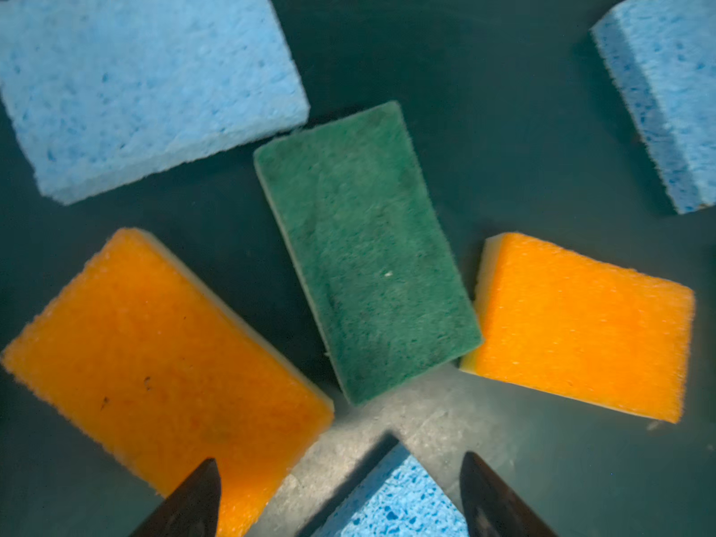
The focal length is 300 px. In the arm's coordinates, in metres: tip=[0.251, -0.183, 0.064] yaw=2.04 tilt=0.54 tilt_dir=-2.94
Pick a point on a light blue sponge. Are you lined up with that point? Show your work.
Light blue sponge: at (393, 507)
Going straight down, the gripper lands at: (328, 417)
Gap right in the image ~ 0.031 m
Gap up in the image ~ -0.044 m
Image right, in the arm's axes = (cos(yaw), sin(yaw)) = (cos(2.04), sin(2.04)) = (-0.452, 0.892)
Image up, in the arm's axes = (-sin(yaw), cos(yaw)) = (-0.892, -0.452)
Move = gap right * image right + gap up * image up = 0.031 * (-0.452, 0.892) + (-0.044) * (-0.892, -0.452) = (0.025, 0.048) m
Target = tip + move = (0.251, -0.183) + (0.025, 0.048) = (0.276, -0.135) m
Distance to move = sqrt(0.025**2 + 0.048**2) = 0.054 m
Lined up (within 0.02 m)? 0.054 >= 0.02, so no
